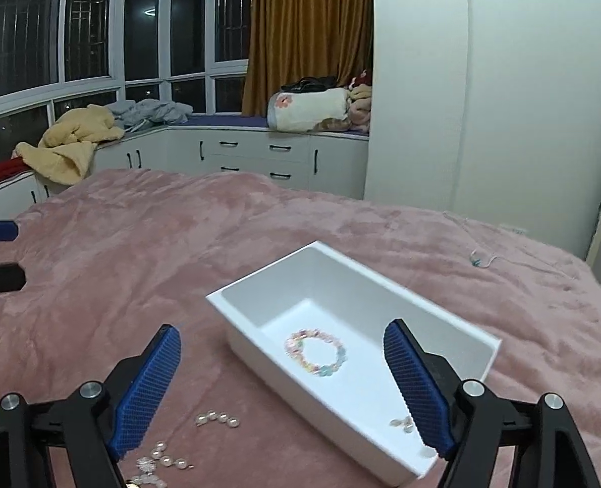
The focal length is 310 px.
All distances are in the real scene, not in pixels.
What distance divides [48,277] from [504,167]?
1568mm

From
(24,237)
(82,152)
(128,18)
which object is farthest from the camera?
(128,18)

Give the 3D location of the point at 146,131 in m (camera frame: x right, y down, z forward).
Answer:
(-1.037, -0.765, 1.814)

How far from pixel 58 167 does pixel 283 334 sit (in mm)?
1521

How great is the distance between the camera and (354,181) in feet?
5.384

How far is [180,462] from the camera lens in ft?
0.791

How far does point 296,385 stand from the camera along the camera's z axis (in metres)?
0.264

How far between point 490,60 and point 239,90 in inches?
76.40

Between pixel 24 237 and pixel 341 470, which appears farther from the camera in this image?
pixel 24 237

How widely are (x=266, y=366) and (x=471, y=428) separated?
27.7 centimetres

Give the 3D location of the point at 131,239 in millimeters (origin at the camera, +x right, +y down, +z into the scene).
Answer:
(-312, -8, 516)

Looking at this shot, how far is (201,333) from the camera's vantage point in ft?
1.293

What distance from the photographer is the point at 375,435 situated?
0.204 metres

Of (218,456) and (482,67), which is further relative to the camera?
(482,67)

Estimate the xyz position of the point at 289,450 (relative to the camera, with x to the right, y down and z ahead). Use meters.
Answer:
(-0.009, 0.214, 0.270)

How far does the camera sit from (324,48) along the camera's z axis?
183.6 centimetres

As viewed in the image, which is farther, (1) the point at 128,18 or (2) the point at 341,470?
(1) the point at 128,18

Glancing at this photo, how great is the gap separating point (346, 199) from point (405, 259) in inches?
12.86

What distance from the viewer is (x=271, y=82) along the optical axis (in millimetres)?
1956

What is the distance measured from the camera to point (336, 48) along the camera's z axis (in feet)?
5.806

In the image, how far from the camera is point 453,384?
74 millimetres

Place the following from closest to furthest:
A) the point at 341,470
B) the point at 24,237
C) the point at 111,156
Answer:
the point at 341,470 → the point at 24,237 → the point at 111,156

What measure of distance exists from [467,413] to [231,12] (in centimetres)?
286.7
